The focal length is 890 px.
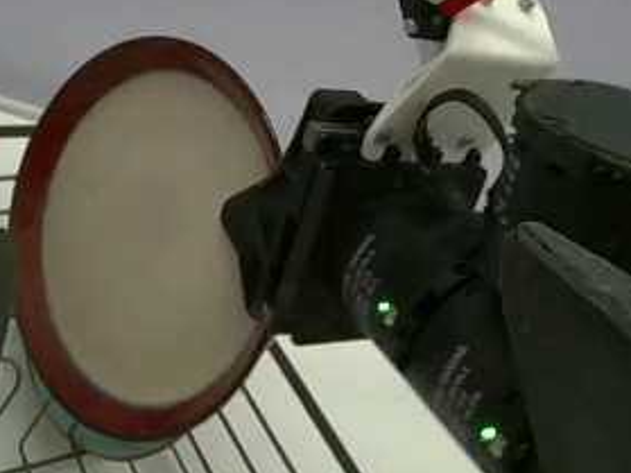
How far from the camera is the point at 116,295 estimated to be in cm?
48.9

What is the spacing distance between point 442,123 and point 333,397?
39.5cm

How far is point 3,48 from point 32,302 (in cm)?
36.0

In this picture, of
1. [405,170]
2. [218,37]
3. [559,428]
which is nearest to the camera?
[559,428]

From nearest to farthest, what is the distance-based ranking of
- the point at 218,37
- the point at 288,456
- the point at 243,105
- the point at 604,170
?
the point at 604,170 < the point at 243,105 < the point at 288,456 < the point at 218,37

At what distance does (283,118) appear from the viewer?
0.822 m

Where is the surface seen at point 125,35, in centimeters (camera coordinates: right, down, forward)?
(-16.6, -17.6, 75.7)

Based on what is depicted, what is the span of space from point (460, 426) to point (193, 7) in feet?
1.816

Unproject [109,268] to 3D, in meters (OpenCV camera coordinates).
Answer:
(-0.114, 0.017, 0.491)

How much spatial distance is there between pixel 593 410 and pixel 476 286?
166 mm

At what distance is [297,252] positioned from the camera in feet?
1.074

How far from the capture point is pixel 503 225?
256 mm

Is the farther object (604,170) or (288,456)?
(288,456)

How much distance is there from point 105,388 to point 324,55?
406 millimetres

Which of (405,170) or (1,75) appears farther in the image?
(1,75)

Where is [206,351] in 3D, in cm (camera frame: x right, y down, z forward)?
(-5.6, 5.8, 46.0)

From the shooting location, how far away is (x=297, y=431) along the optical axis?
632 millimetres

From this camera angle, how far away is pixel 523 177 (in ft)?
0.795

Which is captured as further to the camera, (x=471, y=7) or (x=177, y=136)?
(x=177, y=136)

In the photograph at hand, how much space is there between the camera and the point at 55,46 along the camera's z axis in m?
0.762

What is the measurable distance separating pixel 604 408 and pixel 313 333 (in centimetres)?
24.1

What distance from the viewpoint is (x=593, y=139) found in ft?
0.749

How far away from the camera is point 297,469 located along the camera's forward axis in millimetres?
607
